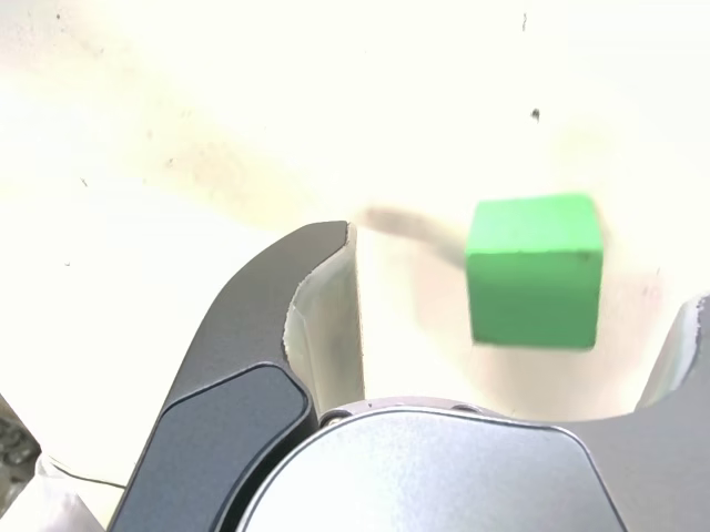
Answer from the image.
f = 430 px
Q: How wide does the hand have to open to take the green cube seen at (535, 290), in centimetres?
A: It's about 4.1 centimetres across.
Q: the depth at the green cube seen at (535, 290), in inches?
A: I'd estimate 5.6 inches.
